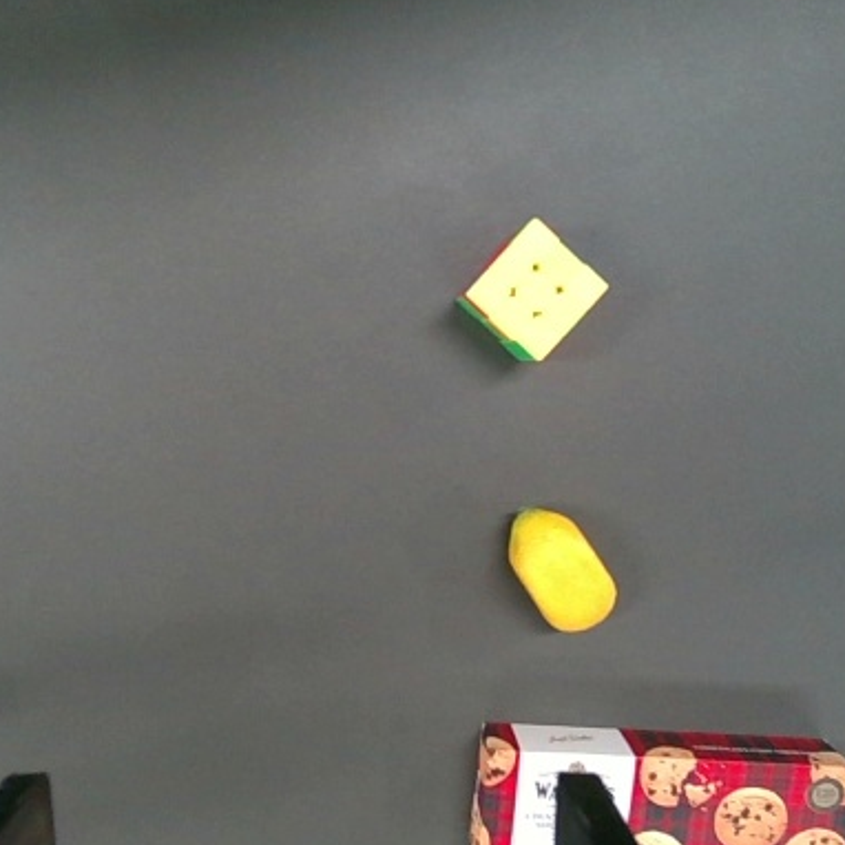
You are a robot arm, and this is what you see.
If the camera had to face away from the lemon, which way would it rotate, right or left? left
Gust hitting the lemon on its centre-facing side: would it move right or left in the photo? right
